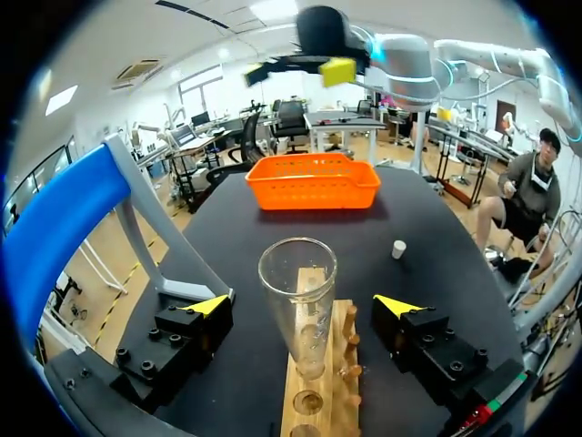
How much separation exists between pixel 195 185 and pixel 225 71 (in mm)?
4053

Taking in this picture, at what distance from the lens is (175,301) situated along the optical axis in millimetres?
265

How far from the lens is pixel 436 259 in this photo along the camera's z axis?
286 millimetres

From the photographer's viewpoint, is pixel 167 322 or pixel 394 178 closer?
pixel 167 322

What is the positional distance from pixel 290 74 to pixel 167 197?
4.020 metres

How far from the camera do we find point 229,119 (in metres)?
4.294

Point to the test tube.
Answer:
(297, 274)

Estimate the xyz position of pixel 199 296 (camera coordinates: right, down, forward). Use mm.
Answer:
(-160, 108, 263)

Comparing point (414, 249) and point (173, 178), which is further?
point (173, 178)

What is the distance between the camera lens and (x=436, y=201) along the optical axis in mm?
432

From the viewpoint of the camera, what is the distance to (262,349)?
20.8 cm

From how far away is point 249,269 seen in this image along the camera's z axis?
0.317 meters

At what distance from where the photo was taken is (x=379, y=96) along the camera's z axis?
369.3cm

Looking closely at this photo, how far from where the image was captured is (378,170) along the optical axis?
59.1 centimetres

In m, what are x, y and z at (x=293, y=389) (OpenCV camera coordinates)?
(-0.006, 0.120, 0.107)

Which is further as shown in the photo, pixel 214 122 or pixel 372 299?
pixel 214 122

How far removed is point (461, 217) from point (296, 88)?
178.34 inches

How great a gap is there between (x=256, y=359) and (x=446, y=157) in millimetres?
2785
